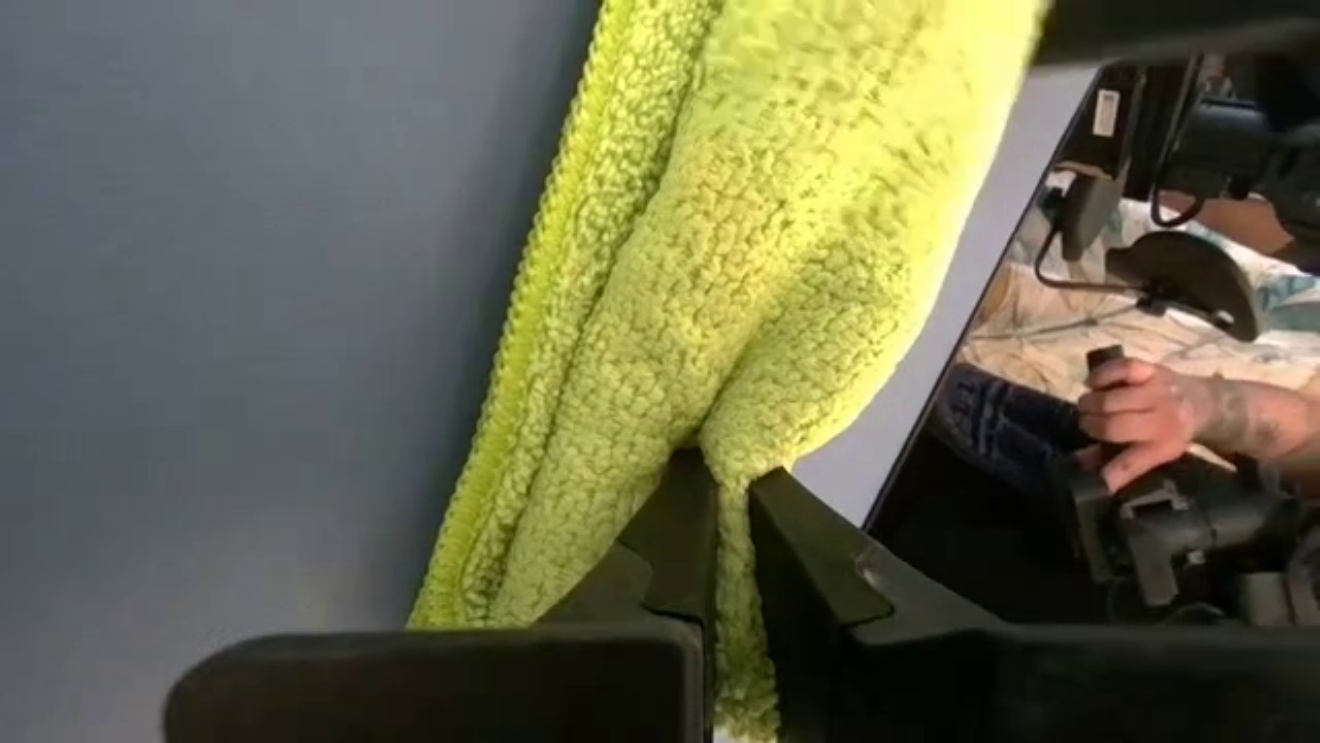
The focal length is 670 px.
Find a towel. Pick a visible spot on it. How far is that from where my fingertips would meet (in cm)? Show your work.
Where the fingertips would meet: at (727, 494), depth ≈ 11.0 cm
Towel: at (724, 424), depth ≈ 9.9 cm
Forward = object depth − fingertip depth = 9.9 − 11.0 = -1.1 cm
Right of the fingertips ≈ -0.1 cm
Down from the fingertips ≈ -1.2 cm
Total distance = √(forward² + right² + down²) = √((-1.1)² + (-0.1)² + (-1.2)²) = 1.6 cm
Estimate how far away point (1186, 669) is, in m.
0.035
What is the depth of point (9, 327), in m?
0.060
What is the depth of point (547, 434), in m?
0.101
